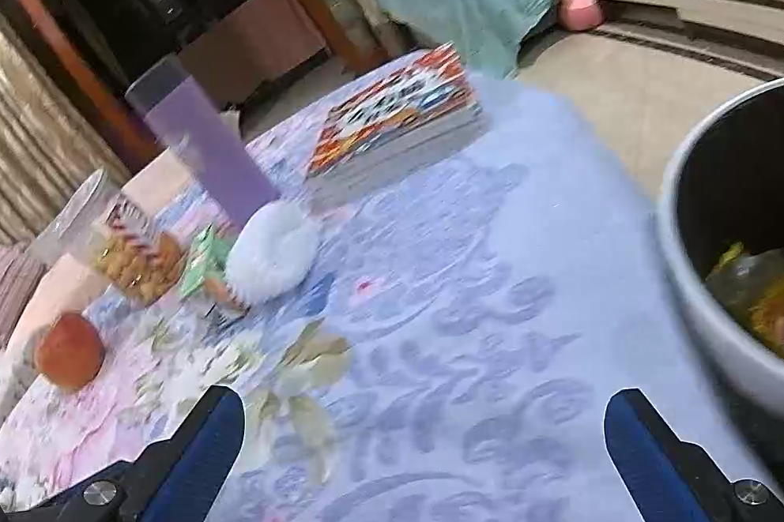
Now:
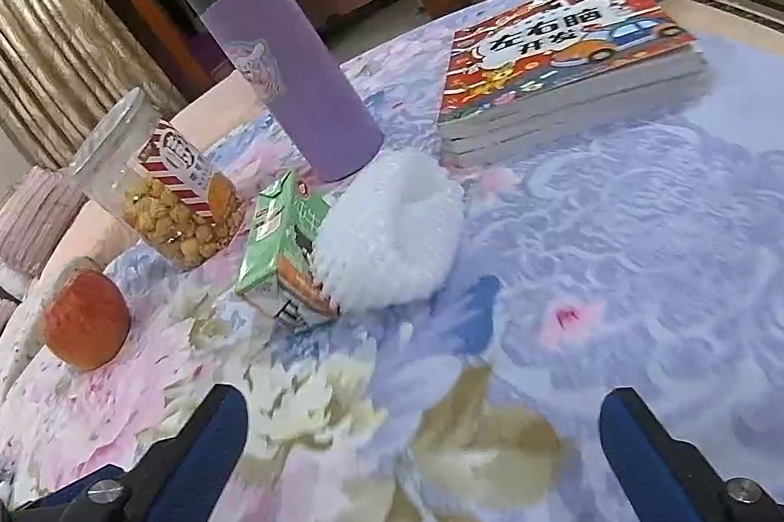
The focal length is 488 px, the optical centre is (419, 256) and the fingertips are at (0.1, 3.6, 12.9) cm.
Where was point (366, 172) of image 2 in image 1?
[253, 219]
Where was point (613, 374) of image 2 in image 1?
[381, 309]
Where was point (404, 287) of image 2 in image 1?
[277, 285]
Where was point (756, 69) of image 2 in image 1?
[527, 109]
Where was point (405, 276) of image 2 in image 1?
[278, 278]
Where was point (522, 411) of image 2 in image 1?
[333, 336]
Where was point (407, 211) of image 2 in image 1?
[279, 240]
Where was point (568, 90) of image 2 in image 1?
[385, 148]
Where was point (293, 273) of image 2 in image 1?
[214, 286]
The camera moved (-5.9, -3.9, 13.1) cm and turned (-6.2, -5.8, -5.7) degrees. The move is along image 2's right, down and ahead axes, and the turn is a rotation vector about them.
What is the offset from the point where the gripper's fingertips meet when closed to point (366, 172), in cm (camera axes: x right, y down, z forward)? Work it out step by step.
In image 1: (253, 219)
Lens distortion: too large to triangulate
Depth by eye ≈ 23.1 cm
Right of the camera = (x − centre x) × depth ÷ focal length = (366 − 419) × 23.1 ÷ 488 = -2.5 cm
Down from the camera = (y − centre y) × depth ÷ focal length = (172 − 256) × 23.1 ÷ 488 = -4.0 cm
Offset = (right, down, depth) − fingertips = (-2.5, -4.0, 23.1) − (0.1, 3.6, 12.9) = (-2.6, -7.6, 10.2) cm
Would the fingertips close on that exact spot? no
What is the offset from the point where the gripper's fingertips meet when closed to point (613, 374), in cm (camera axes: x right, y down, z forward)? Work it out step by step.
In image 1: (381, 309)
Lens distortion: too large to triangulate
Depth by eye ≈ 14.7 cm
Right of the camera ≈ 6.3 cm
Down from the camera ≈ 3.9 cm
Offset = (right, down, depth) − fingertips = (6.3, 3.9, 14.7) − (0.1, 3.6, 12.9) = (6.2, 0.3, 1.8) cm
Would the fingertips close on that exact spot? no
